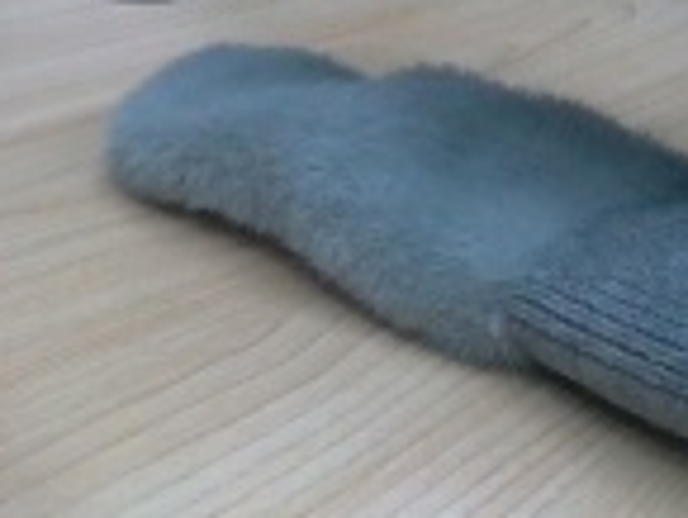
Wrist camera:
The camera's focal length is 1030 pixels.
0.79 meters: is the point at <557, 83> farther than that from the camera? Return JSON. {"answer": false}
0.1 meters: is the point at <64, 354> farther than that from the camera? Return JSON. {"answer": true}
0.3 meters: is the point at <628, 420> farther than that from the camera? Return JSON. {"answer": false}
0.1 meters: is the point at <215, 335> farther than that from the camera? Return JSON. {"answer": true}
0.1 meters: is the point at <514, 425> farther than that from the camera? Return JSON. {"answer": true}
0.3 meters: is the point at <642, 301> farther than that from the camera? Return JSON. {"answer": false}
